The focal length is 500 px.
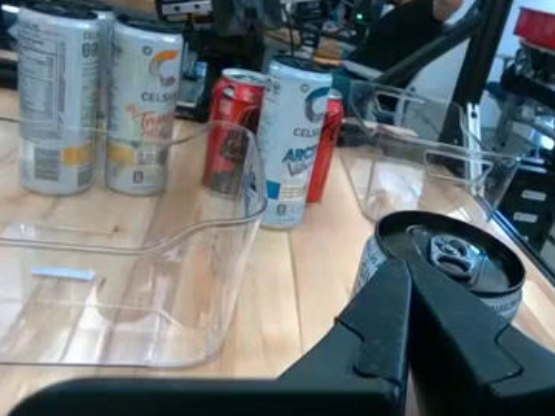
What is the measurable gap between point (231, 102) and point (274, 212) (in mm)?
124

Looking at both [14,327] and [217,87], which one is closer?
[14,327]

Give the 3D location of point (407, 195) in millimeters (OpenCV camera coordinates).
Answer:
(135, -13, 506)

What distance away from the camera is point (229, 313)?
0.317 m

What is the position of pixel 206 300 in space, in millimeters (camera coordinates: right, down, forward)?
(-43, 58, 326)

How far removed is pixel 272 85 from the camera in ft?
1.452

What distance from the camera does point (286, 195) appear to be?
46.1 cm

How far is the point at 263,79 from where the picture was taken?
500 millimetres

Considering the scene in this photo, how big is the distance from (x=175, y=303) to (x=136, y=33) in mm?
238

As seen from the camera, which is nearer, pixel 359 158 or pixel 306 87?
pixel 306 87

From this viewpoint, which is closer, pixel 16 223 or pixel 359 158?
pixel 16 223

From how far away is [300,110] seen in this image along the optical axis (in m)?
0.442

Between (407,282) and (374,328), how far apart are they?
2.0 cm

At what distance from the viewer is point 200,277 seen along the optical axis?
34.3 cm

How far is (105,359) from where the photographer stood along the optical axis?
0.274 m

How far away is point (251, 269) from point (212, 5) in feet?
0.965

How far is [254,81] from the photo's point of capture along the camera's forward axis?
0.492 metres
